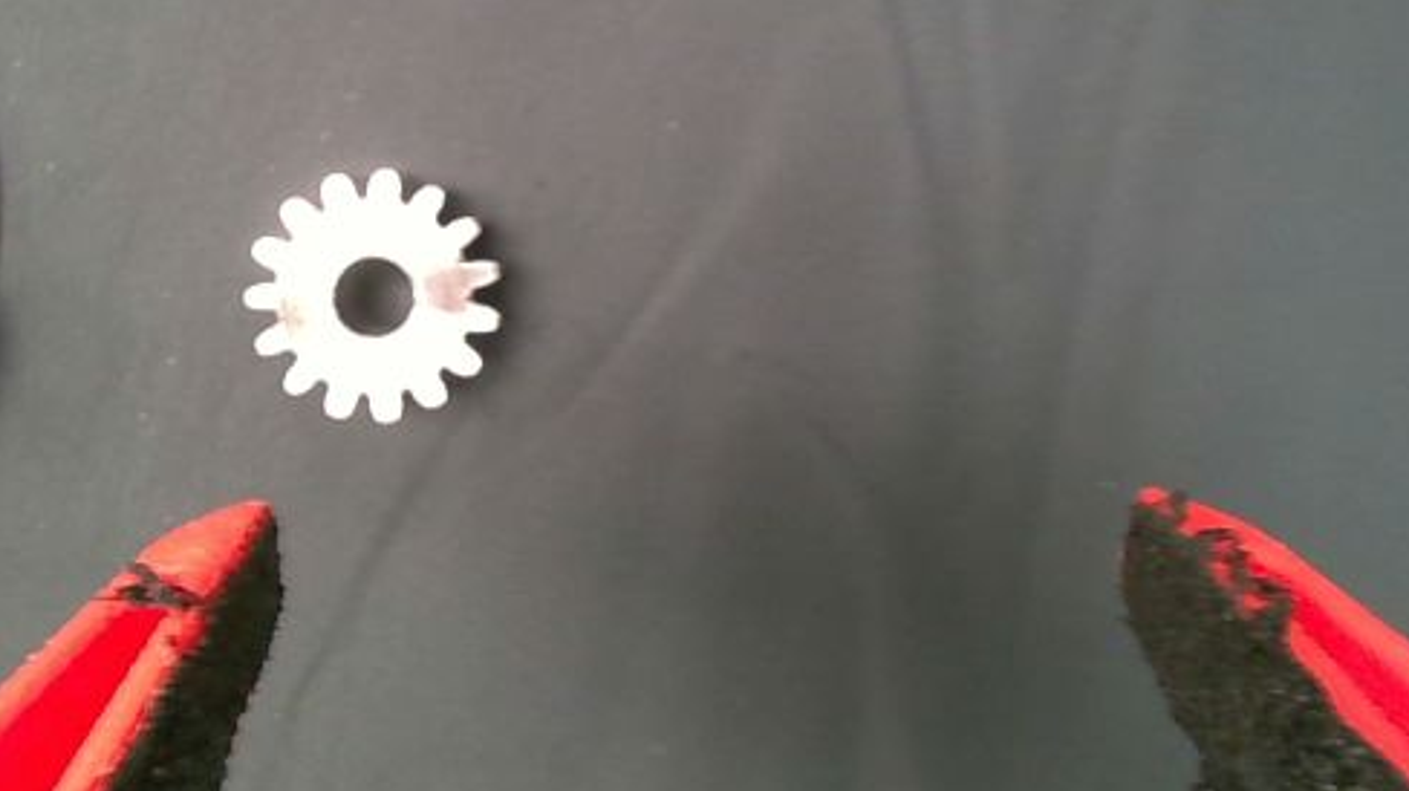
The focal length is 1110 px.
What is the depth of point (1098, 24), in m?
0.263
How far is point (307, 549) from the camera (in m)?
0.255
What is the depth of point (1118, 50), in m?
0.264
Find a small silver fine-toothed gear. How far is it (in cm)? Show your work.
Position in the image: (356, 229)
Opposite edges: (285, 202), (443, 374)
Apparent size = sqrt((443 - 285)^2 + (374 - 202)^2) = 234 px
True size: about 4.8 cm
Distance = focal length * true size / apparent size = 1110 * 4.8 / 234 = 22.8 cm
